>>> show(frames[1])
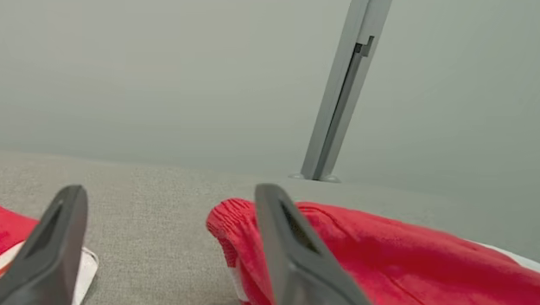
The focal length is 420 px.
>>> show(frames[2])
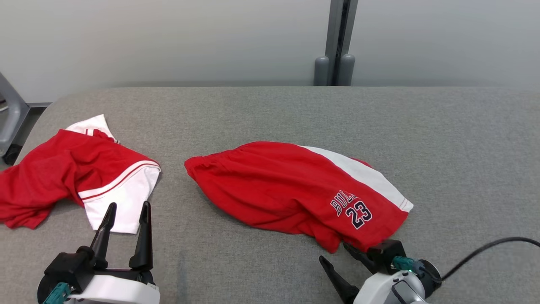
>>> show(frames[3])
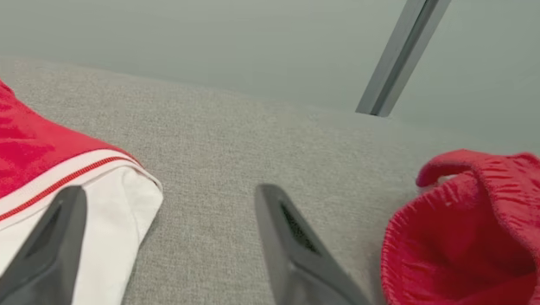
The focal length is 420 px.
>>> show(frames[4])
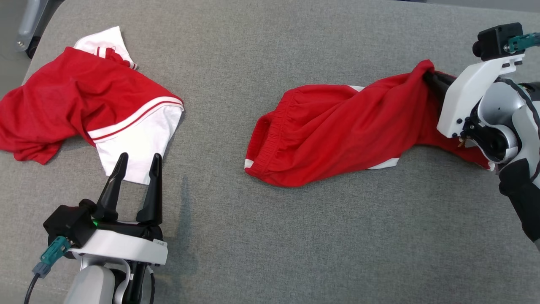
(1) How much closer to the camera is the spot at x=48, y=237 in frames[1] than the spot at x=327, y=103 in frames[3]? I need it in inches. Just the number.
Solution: 26.3
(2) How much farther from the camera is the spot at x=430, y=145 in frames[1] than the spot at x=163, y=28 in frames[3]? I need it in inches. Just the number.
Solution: 9.9
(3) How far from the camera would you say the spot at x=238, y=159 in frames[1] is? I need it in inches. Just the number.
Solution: 30.6
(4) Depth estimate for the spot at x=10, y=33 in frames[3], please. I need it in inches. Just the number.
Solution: 22.7
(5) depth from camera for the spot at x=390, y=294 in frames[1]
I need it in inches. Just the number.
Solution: 9.3
